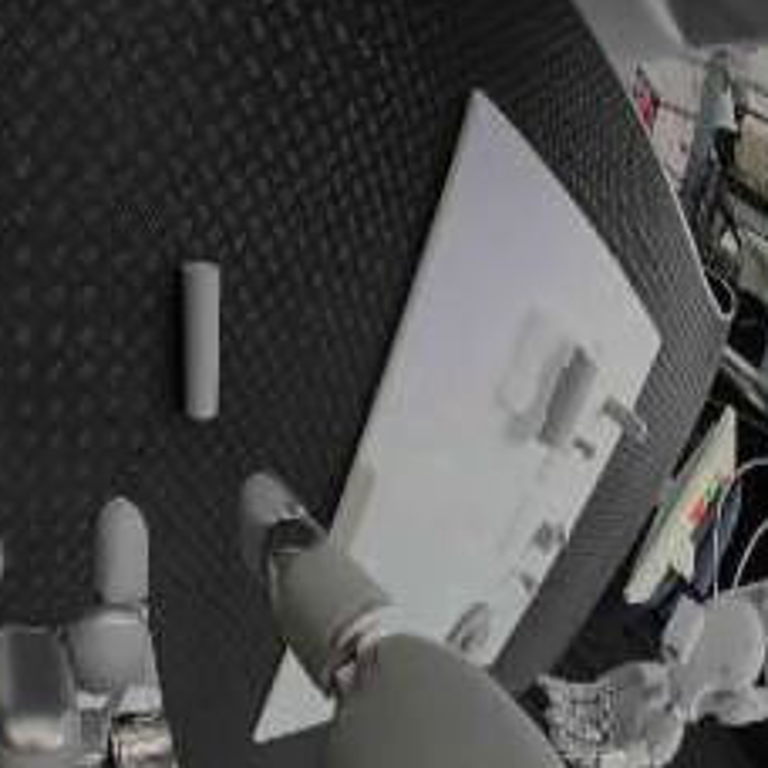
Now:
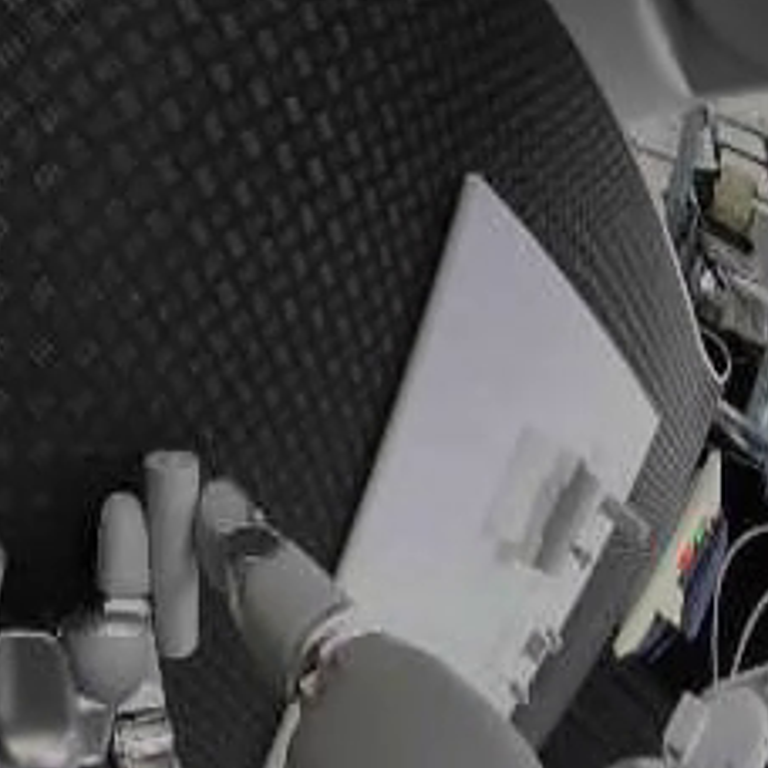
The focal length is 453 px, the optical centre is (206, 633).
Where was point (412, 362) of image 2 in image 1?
[431, 241]
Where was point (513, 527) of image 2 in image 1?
[521, 401]
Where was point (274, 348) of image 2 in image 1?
[324, 216]
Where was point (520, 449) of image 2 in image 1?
[526, 334]
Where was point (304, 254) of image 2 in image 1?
[348, 146]
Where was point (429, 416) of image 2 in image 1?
[446, 288]
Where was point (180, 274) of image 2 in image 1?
[257, 151]
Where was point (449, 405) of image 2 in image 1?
[463, 282]
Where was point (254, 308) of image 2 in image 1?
[310, 183]
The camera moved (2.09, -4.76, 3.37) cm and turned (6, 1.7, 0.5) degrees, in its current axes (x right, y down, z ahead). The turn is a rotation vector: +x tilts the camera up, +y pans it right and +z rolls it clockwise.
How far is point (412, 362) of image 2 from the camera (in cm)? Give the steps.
Match in image 1: (431, 241)
Lens distortion: too large to triangulate
Depth by eye ≈ 15.4 cm
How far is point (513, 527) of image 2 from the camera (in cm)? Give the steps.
Match in image 1: (521, 401)
Lens distortion: too large to triangulate
Depth by eye ≈ 24.4 cm
